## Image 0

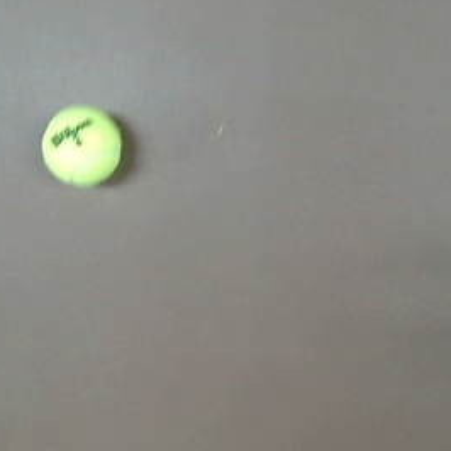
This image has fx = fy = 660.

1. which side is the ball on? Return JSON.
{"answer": "left"}
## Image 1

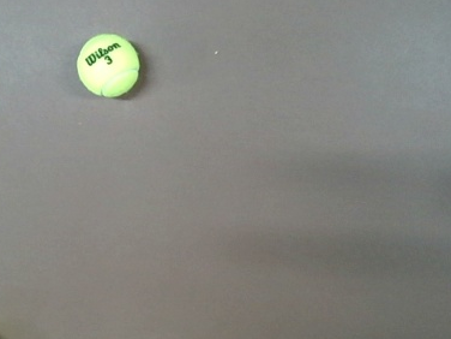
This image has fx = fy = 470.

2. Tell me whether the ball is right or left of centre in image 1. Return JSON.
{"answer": "left"}
